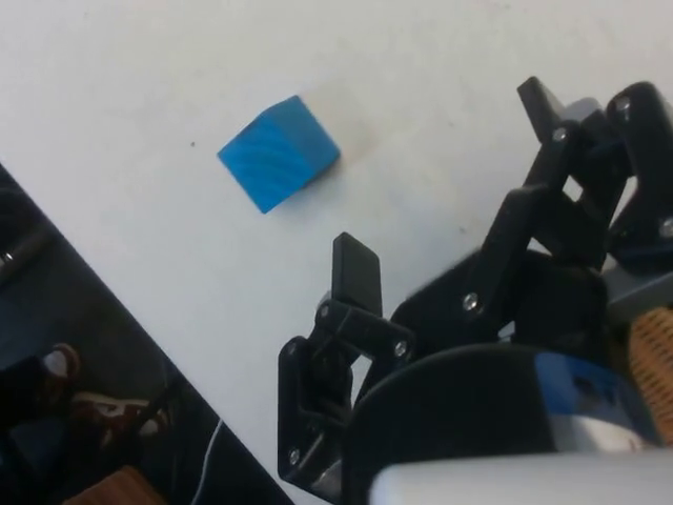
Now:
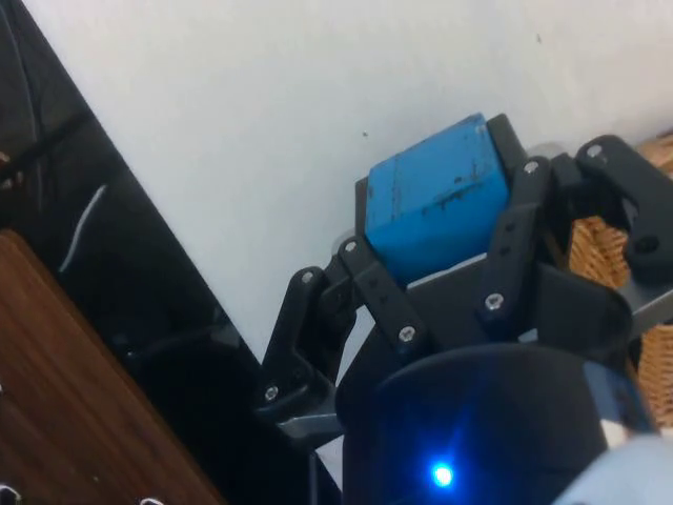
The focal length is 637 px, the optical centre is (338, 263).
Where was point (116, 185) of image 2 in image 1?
hidden
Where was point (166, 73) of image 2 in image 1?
[210, 315]
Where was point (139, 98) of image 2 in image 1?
[196, 338]
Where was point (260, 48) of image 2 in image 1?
[269, 283]
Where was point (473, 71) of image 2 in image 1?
[425, 264]
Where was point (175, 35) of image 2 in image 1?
[210, 287]
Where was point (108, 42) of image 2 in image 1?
[168, 303]
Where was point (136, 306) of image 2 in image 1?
out of view
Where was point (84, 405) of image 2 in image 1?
out of view
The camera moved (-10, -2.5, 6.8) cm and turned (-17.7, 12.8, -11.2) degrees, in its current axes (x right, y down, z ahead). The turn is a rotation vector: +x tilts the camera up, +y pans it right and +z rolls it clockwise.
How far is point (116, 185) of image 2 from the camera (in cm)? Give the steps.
Match in image 1: hidden, so can't triangulate
Depth ≈ 120.0 cm
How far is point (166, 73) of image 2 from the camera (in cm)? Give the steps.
Match in image 1: (210, 315)
Lens distortion: small
With the camera's turn undone = (210, 315) rotated by (17.7, -12.8, 11.2) degrees = (57, 68)
Shift in x = 57 - 166 = -109 px
Pixels from centre = 57 - 338 = -281 px
Depth = (focal length × move right - pixels from centre × move ahead) / shift = (637 × (-10) - (-281) × 6.8) / (-109) = (-6370 - (-1910.8)) / (-109) = -4459.2 / (-109) = 40.9 cm
